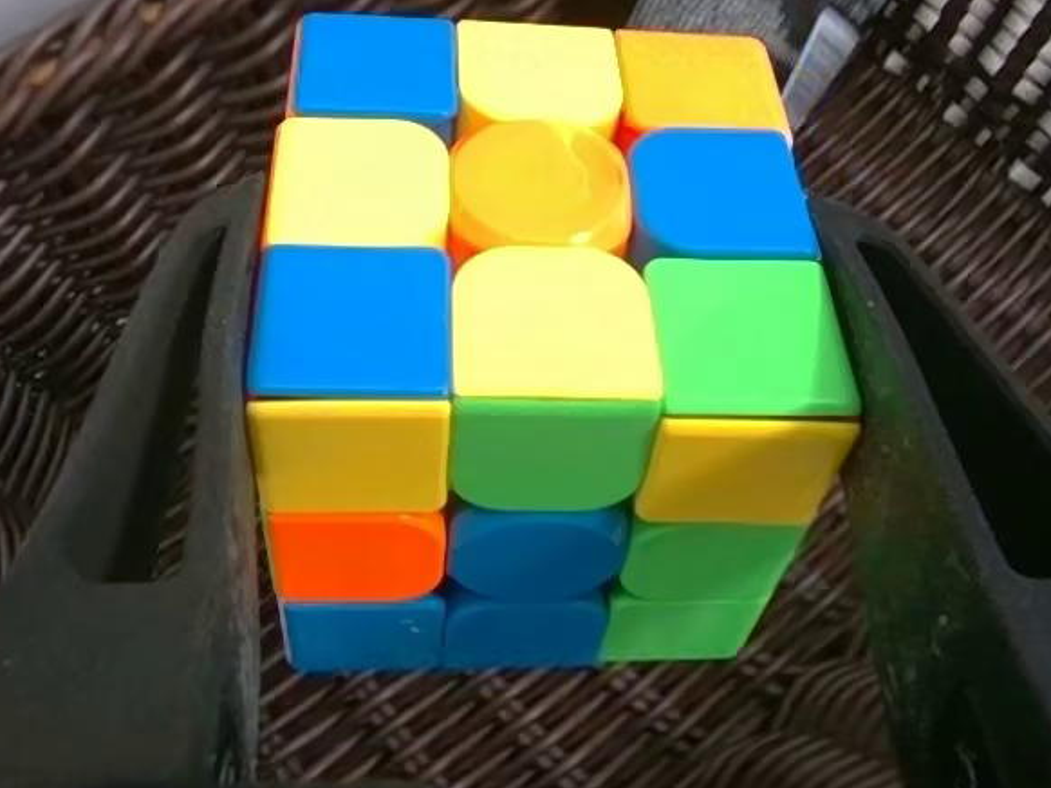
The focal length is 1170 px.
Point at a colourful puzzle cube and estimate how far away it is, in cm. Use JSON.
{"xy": [557, 389], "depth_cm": 11.1}
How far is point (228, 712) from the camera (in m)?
0.080
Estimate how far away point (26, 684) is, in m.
0.077
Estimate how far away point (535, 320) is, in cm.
11.5
